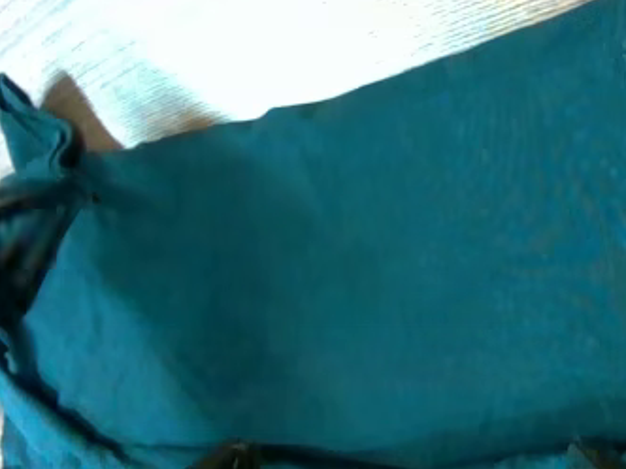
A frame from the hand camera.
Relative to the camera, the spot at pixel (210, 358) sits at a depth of 0.367 meters.
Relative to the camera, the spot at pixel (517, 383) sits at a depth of 0.243 meters.
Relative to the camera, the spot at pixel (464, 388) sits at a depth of 0.260 meters.
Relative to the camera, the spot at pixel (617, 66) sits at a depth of 0.198 meters.
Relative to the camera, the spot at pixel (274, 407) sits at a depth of 0.339 meters.
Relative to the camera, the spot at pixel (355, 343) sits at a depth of 0.296 meters.
